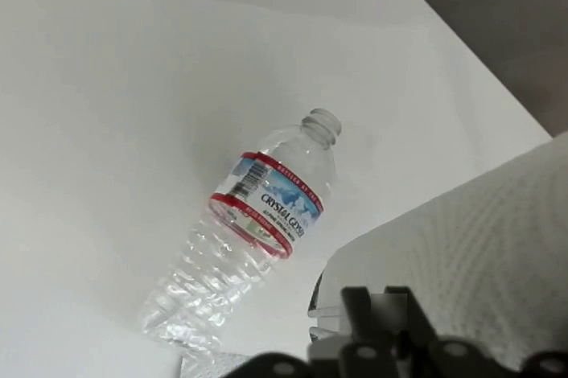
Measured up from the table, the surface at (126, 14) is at 0.0 centimetres.
